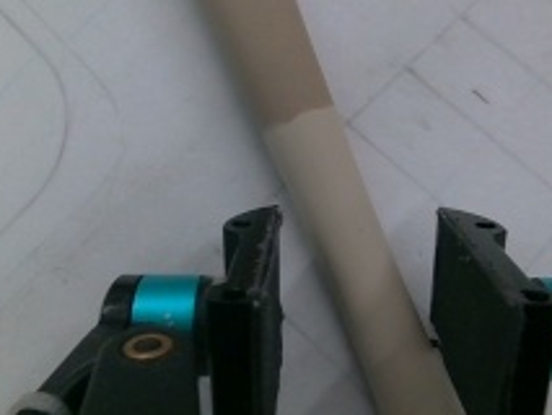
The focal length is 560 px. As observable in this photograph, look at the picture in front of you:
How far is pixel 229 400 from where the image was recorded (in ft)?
0.237

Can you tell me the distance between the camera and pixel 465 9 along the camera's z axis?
0.436 feet

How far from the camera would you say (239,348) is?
7.0 cm

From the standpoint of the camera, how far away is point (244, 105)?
4.94 inches

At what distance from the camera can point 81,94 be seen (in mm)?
127

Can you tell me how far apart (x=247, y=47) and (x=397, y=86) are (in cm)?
3.5

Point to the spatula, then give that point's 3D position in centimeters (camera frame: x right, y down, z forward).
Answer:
(364, 294), at (1.7, 1.7, 10.7)

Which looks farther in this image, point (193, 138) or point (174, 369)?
point (193, 138)

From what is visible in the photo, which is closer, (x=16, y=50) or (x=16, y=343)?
(x=16, y=343)

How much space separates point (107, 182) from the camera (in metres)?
0.120

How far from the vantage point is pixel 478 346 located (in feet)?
0.249

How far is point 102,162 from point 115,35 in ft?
0.103

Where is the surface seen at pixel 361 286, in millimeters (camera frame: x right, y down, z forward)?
(17, 15, 107)

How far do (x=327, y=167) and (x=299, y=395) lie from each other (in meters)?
0.045

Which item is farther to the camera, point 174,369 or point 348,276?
point 348,276

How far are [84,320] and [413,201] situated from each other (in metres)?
0.071

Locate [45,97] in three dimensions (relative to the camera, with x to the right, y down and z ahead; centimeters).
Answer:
(-5.0, -2.4, 12.7)

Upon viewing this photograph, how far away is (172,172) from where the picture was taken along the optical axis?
12.1 centimetres
